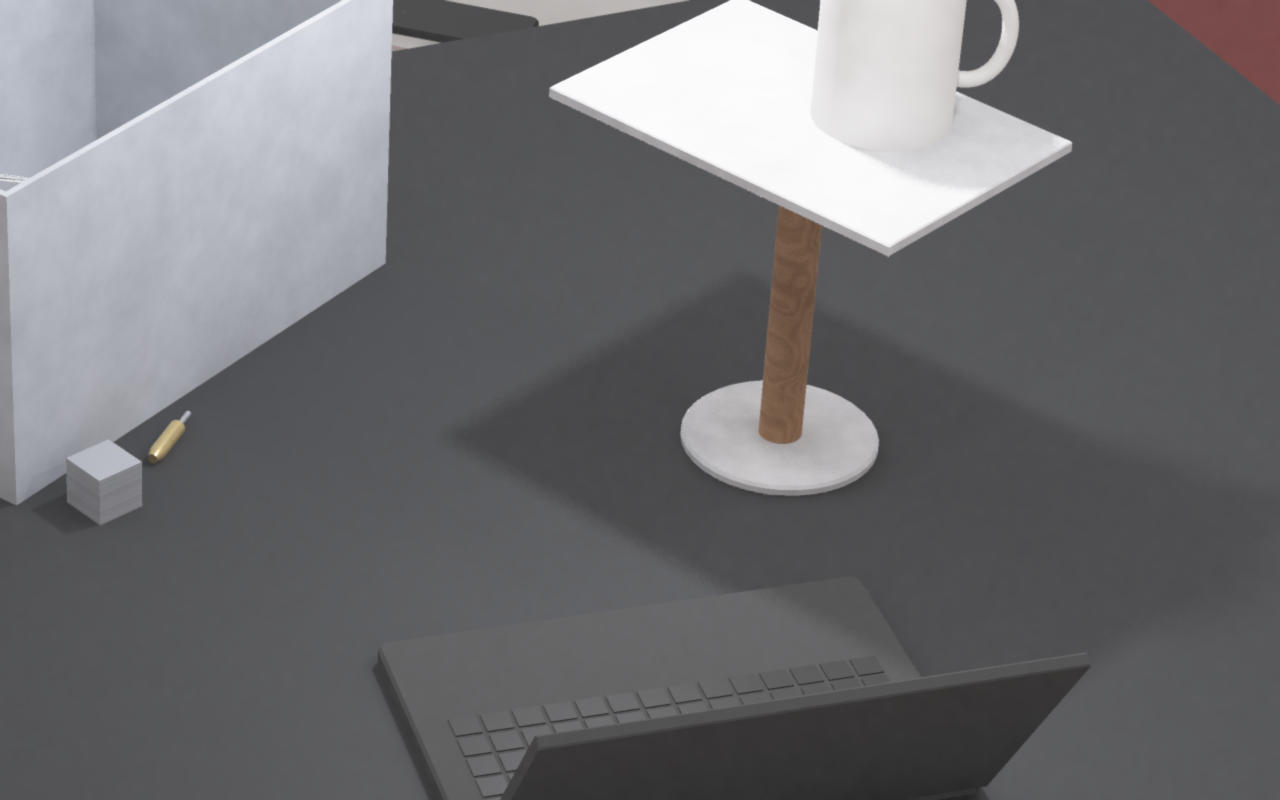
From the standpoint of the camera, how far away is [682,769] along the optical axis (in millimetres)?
2058

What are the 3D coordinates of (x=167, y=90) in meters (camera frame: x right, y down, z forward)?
(-0.331, -0.217, 2.731)

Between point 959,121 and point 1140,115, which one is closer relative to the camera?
point 959,121

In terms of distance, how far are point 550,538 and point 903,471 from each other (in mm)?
245

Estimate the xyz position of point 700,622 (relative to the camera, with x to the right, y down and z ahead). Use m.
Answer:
(0.036, 0.133, 2.334)

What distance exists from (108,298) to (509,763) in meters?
0.43

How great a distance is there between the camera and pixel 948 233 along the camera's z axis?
9.085 ft

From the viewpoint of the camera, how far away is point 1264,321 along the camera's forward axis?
2.69 m

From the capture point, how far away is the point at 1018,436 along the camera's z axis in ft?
8.37

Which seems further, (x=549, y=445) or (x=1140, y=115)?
(x=1140, y=115)

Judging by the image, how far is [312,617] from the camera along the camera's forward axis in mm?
2335

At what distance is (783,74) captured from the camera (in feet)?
8.00

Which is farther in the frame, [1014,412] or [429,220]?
[429,220]

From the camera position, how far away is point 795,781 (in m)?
2.13

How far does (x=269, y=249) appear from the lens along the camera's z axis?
2.56m

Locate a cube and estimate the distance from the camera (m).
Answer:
(104, 482), 2.389 m

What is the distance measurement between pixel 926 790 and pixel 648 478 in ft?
1.19

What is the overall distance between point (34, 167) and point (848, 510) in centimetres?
66.5
